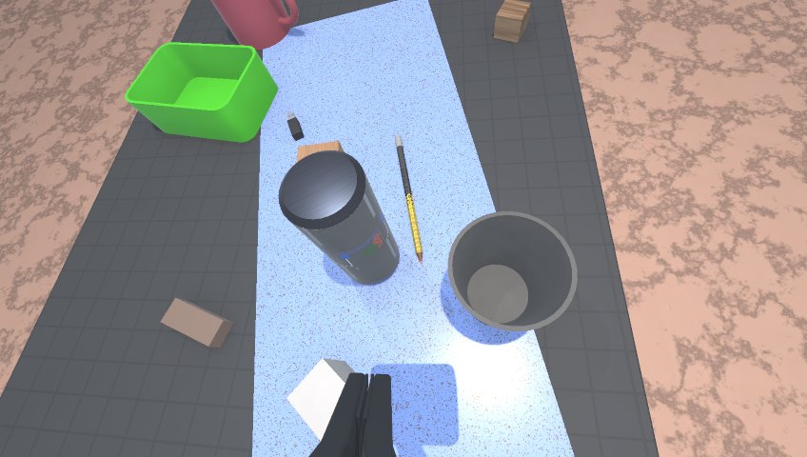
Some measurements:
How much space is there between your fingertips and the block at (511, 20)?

41.6 cm

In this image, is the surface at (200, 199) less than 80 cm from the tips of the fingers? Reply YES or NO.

YES

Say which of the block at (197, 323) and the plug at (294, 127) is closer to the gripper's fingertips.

the block

